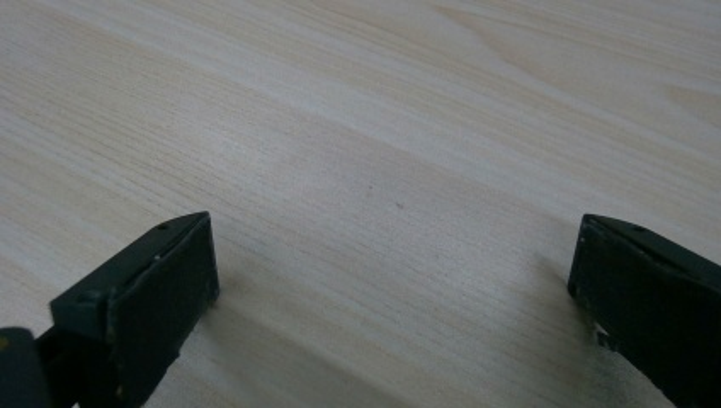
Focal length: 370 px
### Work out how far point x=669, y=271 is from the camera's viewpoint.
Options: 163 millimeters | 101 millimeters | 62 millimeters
62 millimeters

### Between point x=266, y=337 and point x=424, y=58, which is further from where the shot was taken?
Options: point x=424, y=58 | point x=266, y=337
point x=424, y=58

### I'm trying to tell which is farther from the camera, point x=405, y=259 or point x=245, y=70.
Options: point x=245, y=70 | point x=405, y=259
point x=245, y=70

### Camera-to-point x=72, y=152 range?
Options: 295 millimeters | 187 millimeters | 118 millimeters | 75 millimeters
118 millimeters

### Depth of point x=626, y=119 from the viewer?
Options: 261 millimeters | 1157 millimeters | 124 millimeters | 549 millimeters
124 millimeters

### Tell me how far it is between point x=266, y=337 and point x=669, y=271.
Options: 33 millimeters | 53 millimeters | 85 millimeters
85 millimeters

